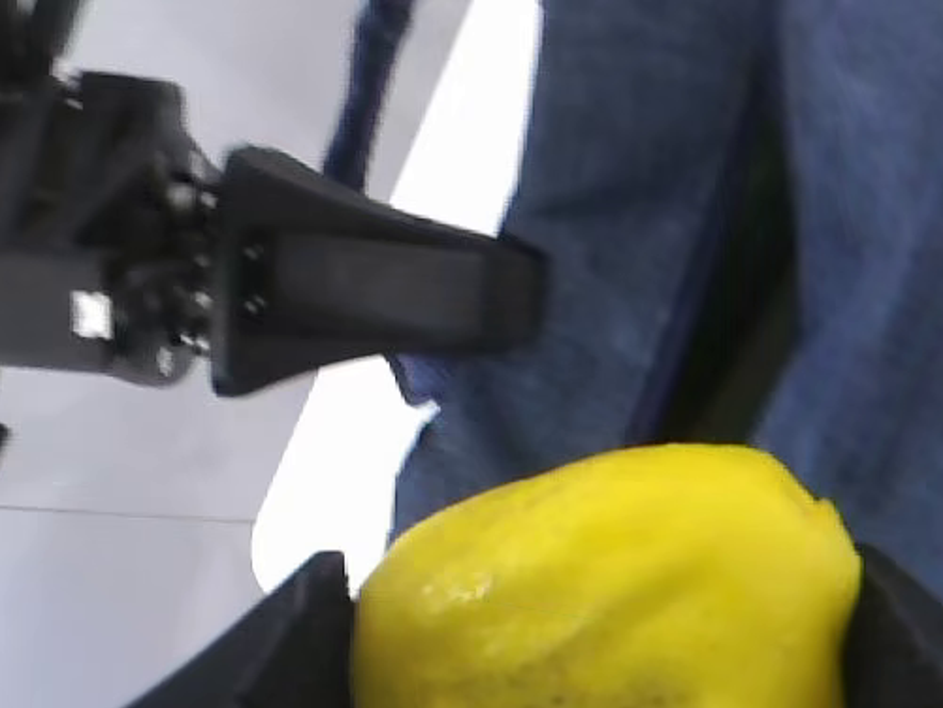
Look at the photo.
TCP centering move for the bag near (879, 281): Right: 5.6 cm; up: 2.4 cm
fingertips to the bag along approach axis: 6.8 cm
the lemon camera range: 10.0 cm
